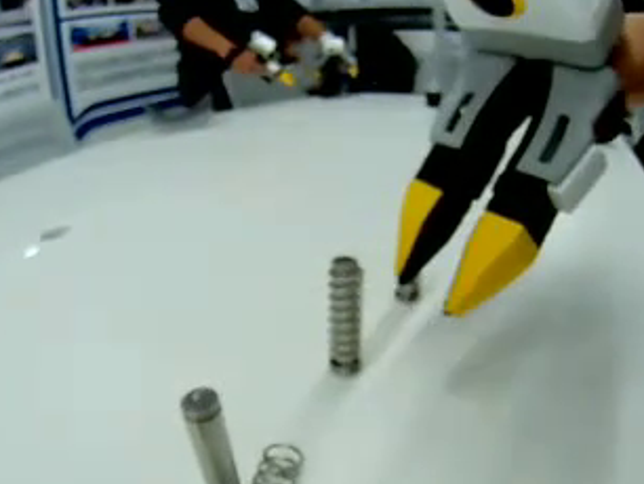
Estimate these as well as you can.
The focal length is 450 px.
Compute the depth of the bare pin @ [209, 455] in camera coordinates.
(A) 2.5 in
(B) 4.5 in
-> (B)
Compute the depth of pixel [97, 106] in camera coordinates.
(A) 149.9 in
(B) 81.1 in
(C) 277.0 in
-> (B)
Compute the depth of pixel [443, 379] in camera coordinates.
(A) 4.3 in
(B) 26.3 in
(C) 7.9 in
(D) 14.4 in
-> (C)
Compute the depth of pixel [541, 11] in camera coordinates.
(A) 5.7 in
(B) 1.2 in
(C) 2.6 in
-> (A)
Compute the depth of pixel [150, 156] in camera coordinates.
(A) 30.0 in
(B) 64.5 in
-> (A)
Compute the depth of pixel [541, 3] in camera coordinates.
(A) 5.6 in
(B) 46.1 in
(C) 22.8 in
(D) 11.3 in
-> (A)
